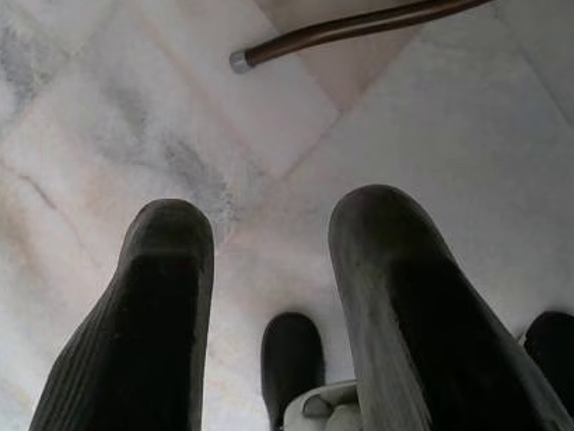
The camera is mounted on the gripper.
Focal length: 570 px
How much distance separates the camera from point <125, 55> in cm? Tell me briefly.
Approximately 67.5 cm.
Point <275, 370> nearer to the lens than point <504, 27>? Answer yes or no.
Yes
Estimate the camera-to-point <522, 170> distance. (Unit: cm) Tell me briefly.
The depth is 70.4 cm.
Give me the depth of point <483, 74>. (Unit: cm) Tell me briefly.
Roughly 70.6 cm from the viewpoint.
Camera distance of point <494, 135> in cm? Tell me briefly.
Point <494, 135> sits about 70.3 cm away.
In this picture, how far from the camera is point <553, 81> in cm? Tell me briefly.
It's about 71.3 cm away.
